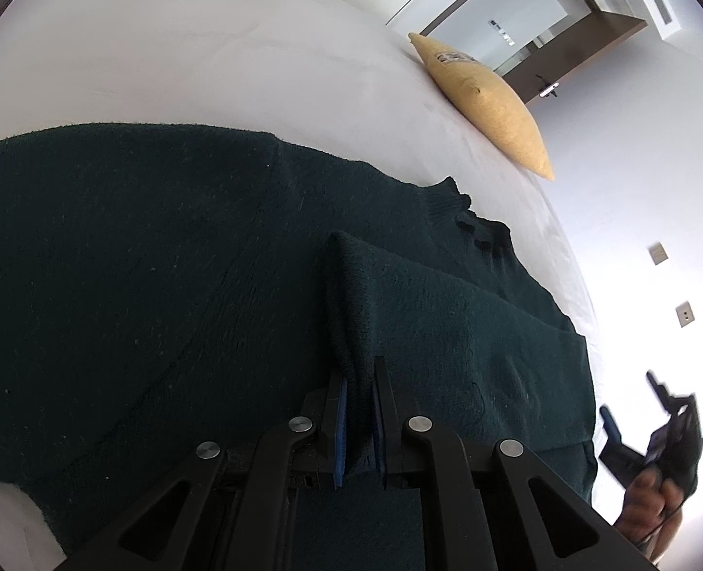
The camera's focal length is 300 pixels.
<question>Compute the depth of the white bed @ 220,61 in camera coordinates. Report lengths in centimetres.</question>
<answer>19.3 centimetres.</answer>
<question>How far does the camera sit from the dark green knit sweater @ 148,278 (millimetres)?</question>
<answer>117 millimetres.</answer>
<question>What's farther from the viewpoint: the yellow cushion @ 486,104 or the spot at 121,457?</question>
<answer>The yellow cushion @ 486,104.</answer>
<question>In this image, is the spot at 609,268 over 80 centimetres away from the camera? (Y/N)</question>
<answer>Y.</answer>
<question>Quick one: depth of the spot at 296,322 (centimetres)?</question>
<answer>13.9 centimetres.</answer>
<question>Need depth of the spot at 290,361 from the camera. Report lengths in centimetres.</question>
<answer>13.0 centimetres.</answer>
